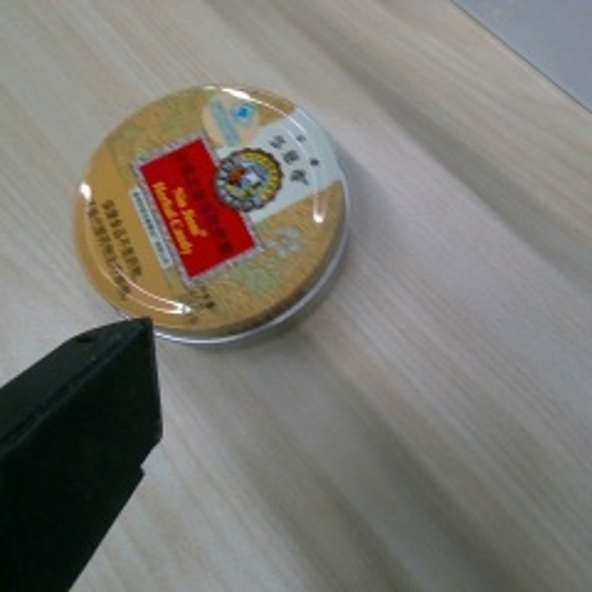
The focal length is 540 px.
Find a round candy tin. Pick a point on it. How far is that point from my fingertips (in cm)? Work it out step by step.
Where the fingertips would meet: at (406, 326), depth ~ 11.2 cm
Round candy tin: at (210, 210), depth ~ 13.5 cm
Ahead = object depth - fingertip depth = 13.5 - 11.2 = 2.3 cm
Right of the fingertips ~ -4.7 cm
Down from the fingertips ~ -2.8 cm
Distance = sqrt(ahead**2 + right**2 + down**2) = sqrt(2.3**2 + (-4.7)**2 + (-2.8)**2) = 5.9 cm
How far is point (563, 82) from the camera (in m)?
0.17
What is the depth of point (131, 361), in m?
0.08
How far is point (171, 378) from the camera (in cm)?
14.5
